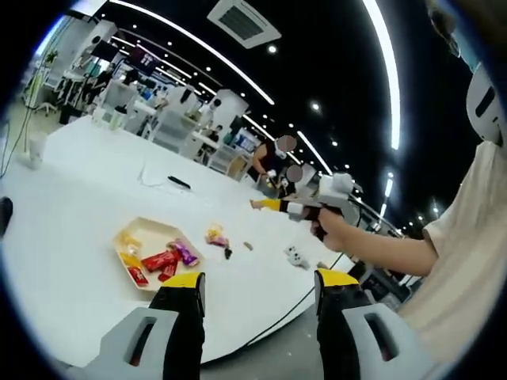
Straight-line distance, the pale hexagonal tray @ [132, 231] to pixel [265, 242]? Report lengths in metres.
Around 0.57 m.
Which of pixel [171, 228] or the pale hexagonal tray @ [132, 231] is the shorter distance from the camera?
The pale hexagonal tray @ [132, 231].
Straight-line distance, pixel [123, 274] to pixel [197, 142]? Report lengths in metres.
Around 2.91 m.
